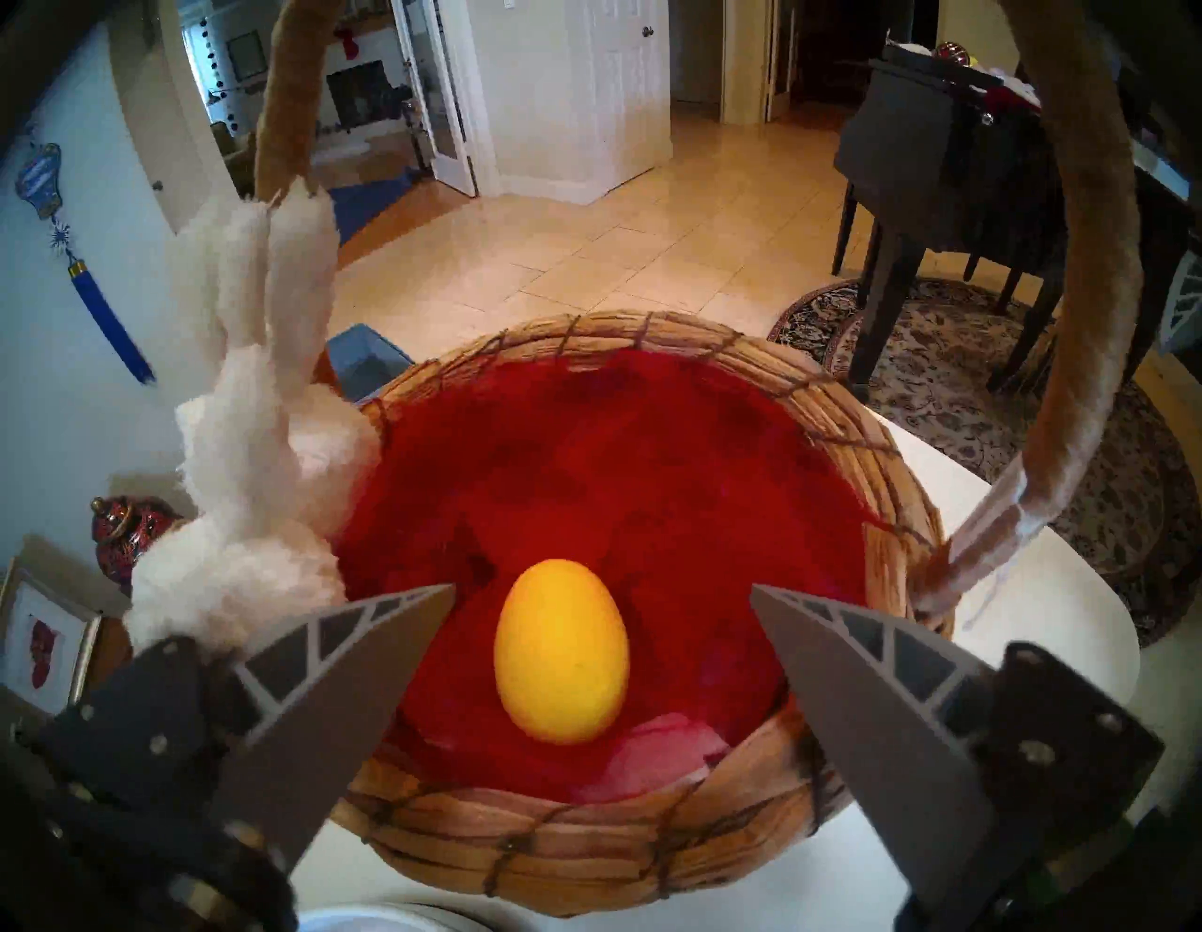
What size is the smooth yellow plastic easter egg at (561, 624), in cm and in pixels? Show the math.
True size ≈ 5.1 cm
Edges: (561, 559), (561, 744)
Size in pixels = 744 - 559 = 185 px
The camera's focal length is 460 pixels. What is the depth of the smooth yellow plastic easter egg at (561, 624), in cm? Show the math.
Depth = focal length · true size / size in pixels = 460 · 5.1 / 185 = 12.7 cm
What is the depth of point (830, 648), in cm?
8.1
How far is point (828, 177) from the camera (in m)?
2.82
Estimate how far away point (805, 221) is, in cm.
233.3
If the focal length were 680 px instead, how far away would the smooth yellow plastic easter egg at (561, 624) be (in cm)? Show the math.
Depth = focal length · true size / size in pixels = 680 · 5.1 / 185 = 18.7 cm
